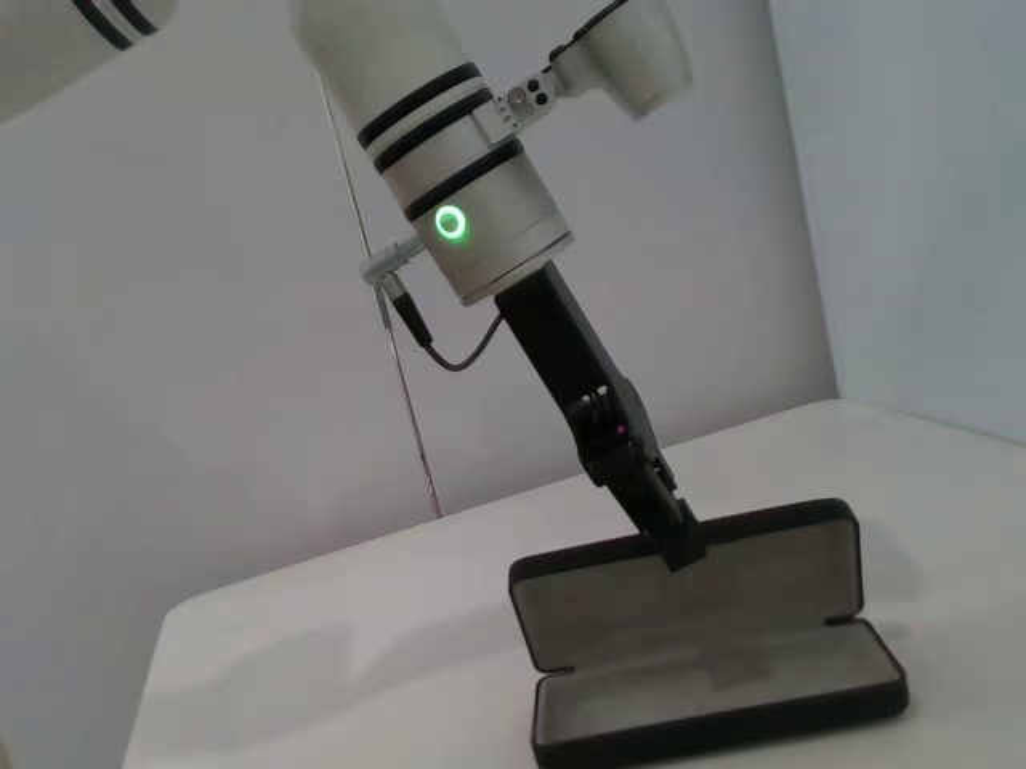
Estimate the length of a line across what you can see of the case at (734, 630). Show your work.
Physical size ~ 16.5 cm
Endpoints: (537, 669), (862, 606)
Size in pixels = sqrt((862 - 537)**2 + (669 - 606)**2) = 331 px
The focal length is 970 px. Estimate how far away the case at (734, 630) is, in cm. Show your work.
Distance from the camera = focal length * physical size / size in pixels = 970 * 16.5 / 331 = 48.4 cm
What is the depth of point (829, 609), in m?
0.486
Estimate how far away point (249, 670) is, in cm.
63.9
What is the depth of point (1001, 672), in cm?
45.5
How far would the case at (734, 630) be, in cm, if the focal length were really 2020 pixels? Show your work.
Distance from the camera = focal length * physical size / size in pixels = 2020 * 16.5 / 331 = 100.7 cm
